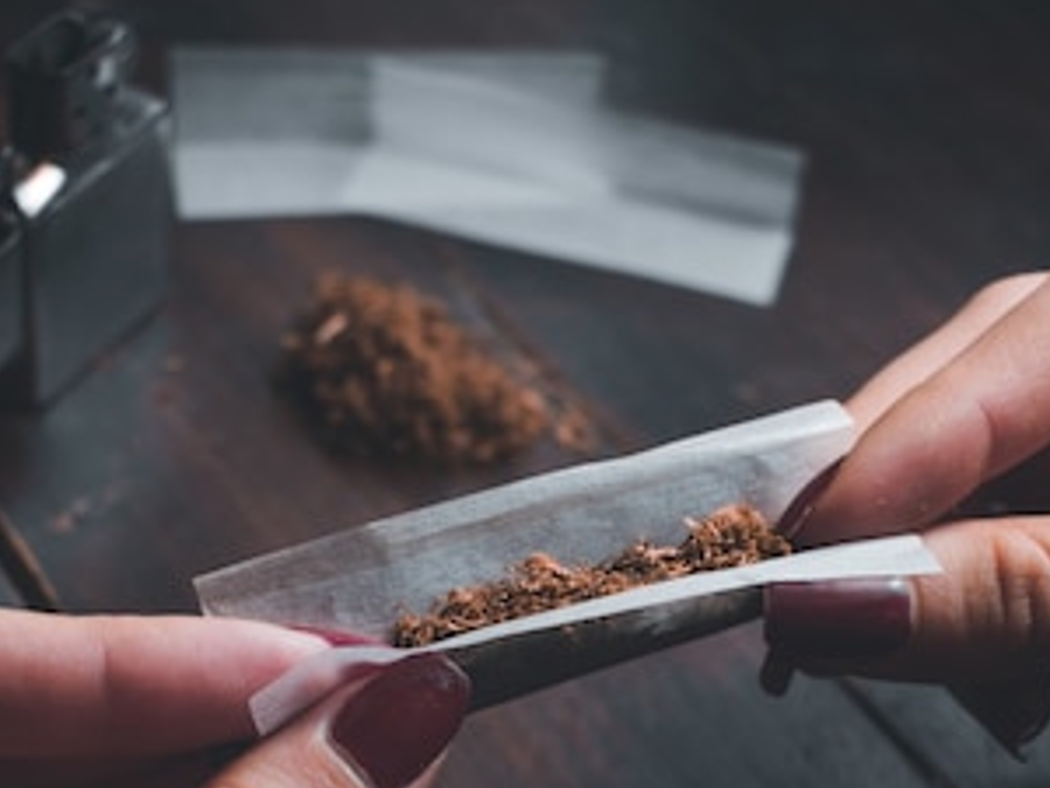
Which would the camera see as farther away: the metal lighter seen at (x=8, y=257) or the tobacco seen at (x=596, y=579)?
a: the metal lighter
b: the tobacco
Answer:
a: the metal lighter
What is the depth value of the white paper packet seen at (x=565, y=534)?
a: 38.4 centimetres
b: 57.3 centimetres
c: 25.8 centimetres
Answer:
c: 25.8 centimetres
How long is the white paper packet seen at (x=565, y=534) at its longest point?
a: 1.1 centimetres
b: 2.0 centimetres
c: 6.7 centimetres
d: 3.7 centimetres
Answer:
c: 6.7 centimetres
